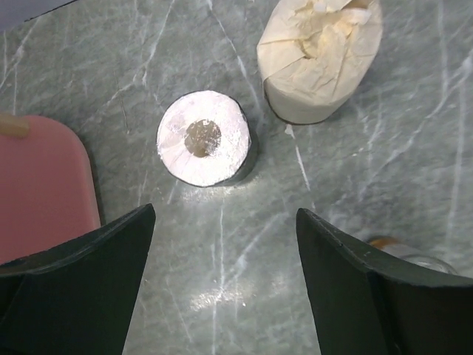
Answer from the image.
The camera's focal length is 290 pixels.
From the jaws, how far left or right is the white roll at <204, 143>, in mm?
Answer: 28 mm left.
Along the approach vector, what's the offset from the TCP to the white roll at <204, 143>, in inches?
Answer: 5 in.
